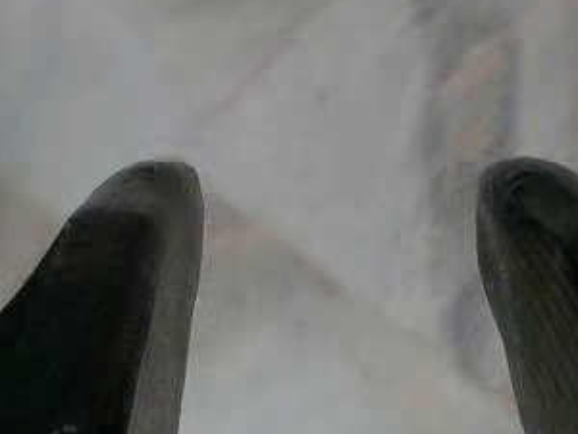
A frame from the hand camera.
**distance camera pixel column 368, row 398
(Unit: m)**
0.734 metres

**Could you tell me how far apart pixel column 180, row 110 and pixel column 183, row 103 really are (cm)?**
0.9 centimetres

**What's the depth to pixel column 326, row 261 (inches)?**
28.6 inches

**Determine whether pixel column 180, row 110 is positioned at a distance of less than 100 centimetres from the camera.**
yes

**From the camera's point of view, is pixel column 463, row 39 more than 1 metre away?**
no

